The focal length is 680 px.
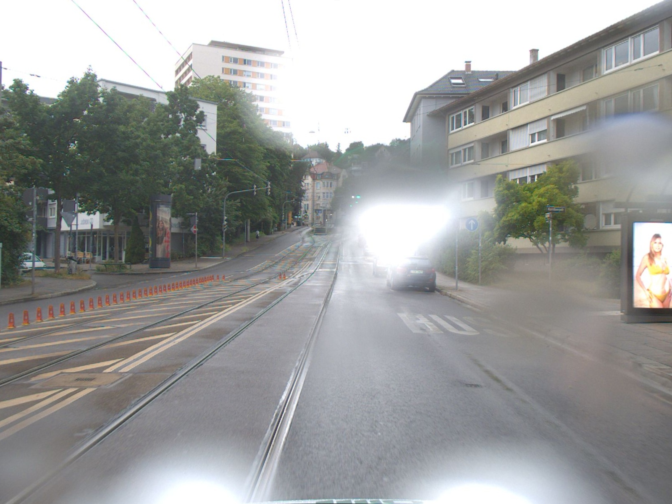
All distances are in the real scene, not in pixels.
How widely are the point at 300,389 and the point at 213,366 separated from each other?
6.23 feet

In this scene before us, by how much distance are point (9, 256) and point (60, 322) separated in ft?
46.0

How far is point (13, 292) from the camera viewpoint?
22.4m

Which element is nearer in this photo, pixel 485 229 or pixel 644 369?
pixel 644 369

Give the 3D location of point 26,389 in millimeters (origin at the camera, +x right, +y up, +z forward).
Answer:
(-3373, -1431, 7386)

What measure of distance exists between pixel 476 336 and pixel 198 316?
6.41m

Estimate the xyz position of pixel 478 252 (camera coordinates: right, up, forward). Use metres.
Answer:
(6.92, -0.02, 32.90)

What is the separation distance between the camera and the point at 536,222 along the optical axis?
34.5m

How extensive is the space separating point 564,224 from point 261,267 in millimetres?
20845

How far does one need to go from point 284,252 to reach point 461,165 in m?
20.8

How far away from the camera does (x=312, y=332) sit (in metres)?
12.3

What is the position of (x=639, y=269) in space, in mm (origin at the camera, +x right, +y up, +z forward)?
(6197, -344, 13882)

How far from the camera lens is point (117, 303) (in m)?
18.9

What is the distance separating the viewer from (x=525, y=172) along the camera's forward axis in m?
45.5

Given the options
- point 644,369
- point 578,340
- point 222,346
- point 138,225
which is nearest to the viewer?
point 644,369

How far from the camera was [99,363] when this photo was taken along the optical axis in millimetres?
8991

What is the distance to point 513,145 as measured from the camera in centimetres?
4708

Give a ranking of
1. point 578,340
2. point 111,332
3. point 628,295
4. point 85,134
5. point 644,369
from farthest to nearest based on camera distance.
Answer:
point 85,134 > point 628,295 > point 111,332 > point 578,340 > point 644,369

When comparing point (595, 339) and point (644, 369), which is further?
point (595, 339)

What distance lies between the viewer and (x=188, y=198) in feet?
175

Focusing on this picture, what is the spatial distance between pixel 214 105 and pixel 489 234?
37.8m

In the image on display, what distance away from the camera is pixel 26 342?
10.9 m

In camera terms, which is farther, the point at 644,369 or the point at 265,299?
the point at 265,299
